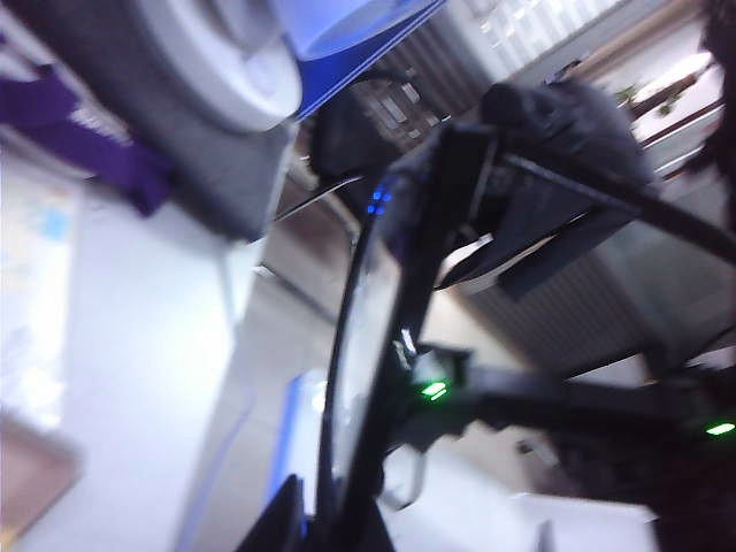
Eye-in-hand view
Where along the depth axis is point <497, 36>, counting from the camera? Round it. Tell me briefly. It's about 1.8 meters away.
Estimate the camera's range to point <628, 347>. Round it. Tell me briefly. Its depth is about 2.9 meters.
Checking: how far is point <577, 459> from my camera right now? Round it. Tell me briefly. It's about 0.5 meters away.
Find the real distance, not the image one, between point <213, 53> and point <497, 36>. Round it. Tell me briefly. About 1.5 meters, straight-line.
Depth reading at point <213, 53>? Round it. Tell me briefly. The depth is 0.5 meters.
